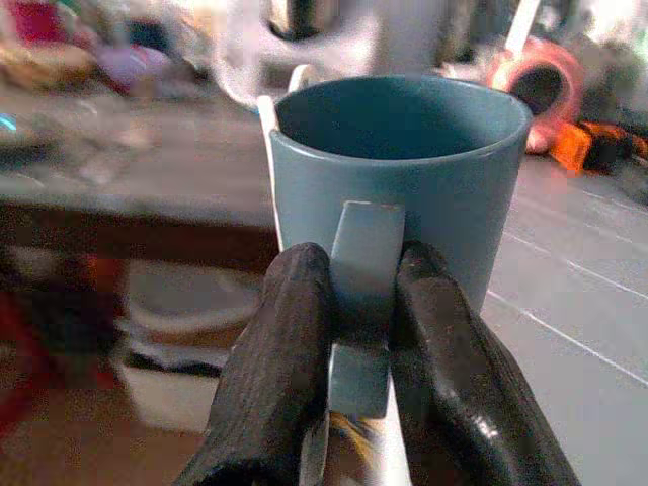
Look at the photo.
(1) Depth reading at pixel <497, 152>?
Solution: roughly 9.8 centimeters
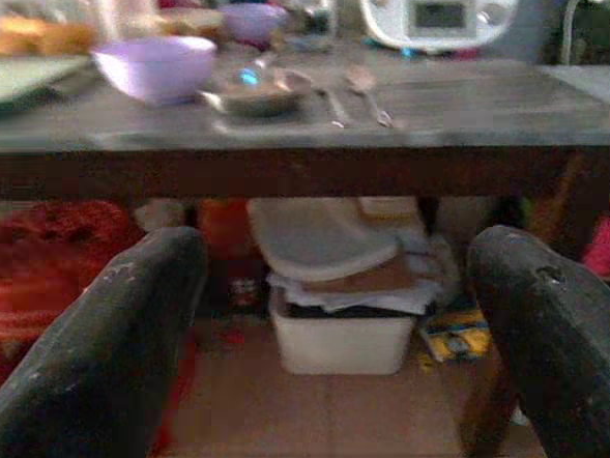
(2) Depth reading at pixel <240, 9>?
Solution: roughly 81.9 centimeters
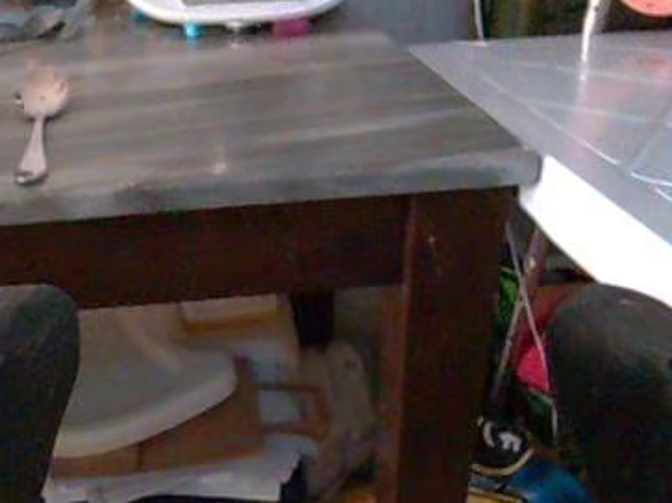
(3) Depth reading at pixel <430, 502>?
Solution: roughly 58.8 centimeters
